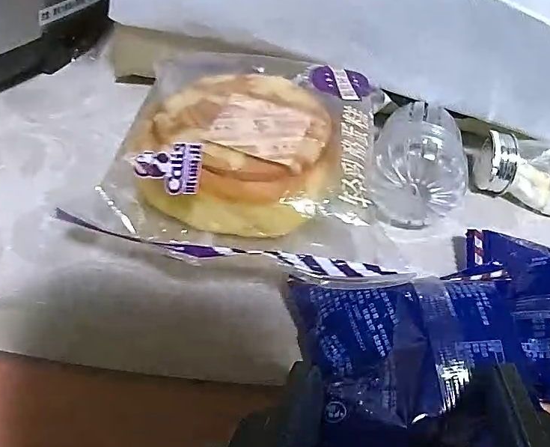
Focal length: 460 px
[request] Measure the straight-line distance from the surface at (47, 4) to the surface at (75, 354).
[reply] The surface at (47, 4) and the surface at (75, 354) are 21.2 centimeters apart.
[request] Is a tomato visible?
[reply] No.
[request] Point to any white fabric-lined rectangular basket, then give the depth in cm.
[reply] I can't spot any white fabric-lined rectangular basket.
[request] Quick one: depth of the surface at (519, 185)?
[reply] From the viewpoint of this photo, the surface at (519, 185) is 20.6 centimeters away.
